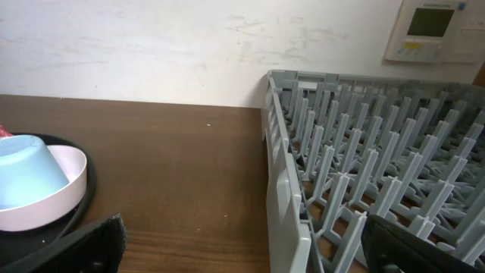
Is the light-blue cup still farther away than 0.06 metres along the line the tool tip is pointing? Yes or no? yes
Is the fingertip distance to the white bowl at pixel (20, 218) shorter than 0.19 metres? Yes or no? no
To get my fingers lined up with the light-blue cup, which way and how far do I move sideways? I need it in meters. left 0.226
